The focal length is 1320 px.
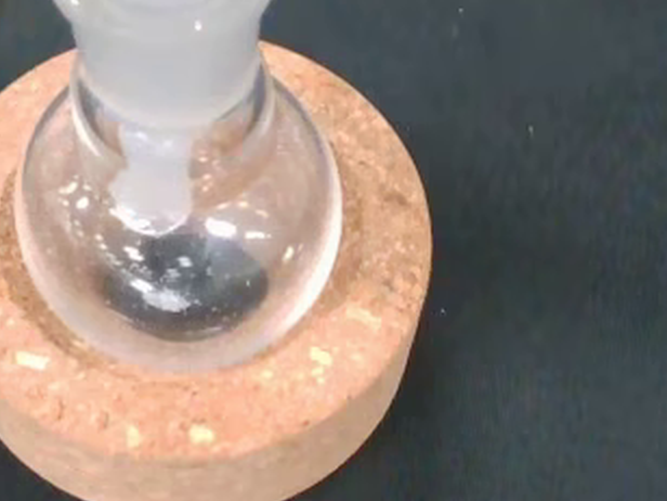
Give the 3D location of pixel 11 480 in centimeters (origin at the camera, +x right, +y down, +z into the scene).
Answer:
(-5.2, 3.7, 21.3)

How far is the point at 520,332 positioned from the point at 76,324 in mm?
81

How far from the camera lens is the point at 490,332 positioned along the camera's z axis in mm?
234

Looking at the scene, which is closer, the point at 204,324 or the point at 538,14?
the point at 204,324

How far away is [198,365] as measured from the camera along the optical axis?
0.198m

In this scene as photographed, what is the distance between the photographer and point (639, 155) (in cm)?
25.7

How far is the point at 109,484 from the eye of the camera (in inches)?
8.00

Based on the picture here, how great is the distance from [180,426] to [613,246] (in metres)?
0.095

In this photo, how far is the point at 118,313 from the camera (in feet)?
0.645

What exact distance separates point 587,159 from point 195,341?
9.5 cm

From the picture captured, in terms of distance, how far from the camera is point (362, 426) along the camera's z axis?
214 millimetres

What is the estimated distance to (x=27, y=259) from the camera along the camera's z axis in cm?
20.1

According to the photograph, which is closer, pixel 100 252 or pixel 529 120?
pixel 100 252

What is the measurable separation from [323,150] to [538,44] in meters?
0.079

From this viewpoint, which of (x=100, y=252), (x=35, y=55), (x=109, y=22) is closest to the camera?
(x=109, y=22)

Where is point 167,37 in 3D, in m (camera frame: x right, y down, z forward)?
(-0.020, -0.025, 0.160)

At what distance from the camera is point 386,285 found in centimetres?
20.8
